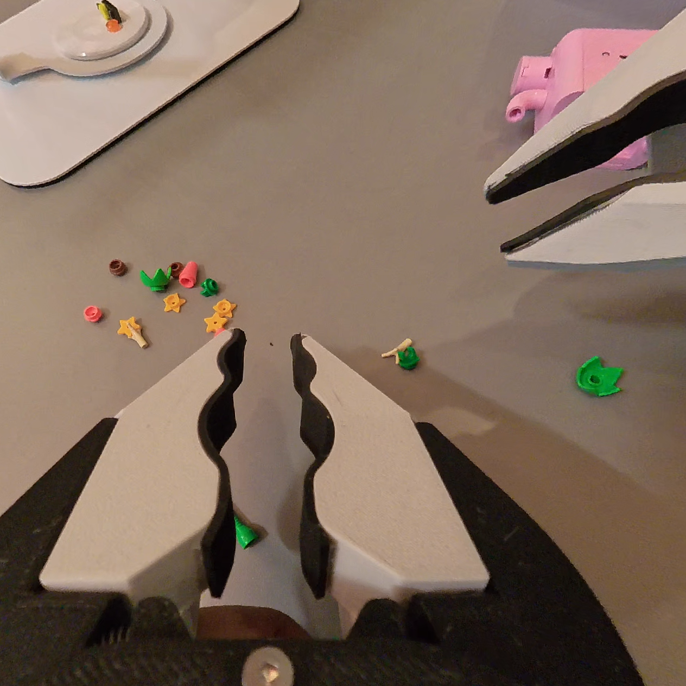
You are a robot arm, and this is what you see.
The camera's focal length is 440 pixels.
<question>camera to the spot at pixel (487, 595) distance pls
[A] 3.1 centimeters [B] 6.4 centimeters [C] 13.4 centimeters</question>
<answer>B</answer>
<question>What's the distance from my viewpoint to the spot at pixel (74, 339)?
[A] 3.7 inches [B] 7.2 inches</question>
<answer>B</answer>
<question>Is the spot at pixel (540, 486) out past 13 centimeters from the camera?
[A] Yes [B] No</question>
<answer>A</answer>
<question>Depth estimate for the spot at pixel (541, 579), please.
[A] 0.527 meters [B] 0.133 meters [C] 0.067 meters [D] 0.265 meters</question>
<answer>C</answer>
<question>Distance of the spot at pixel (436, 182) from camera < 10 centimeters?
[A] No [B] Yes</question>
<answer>A</answer>
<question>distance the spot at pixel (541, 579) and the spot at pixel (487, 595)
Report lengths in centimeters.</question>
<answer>0.9 centimeters</answer>
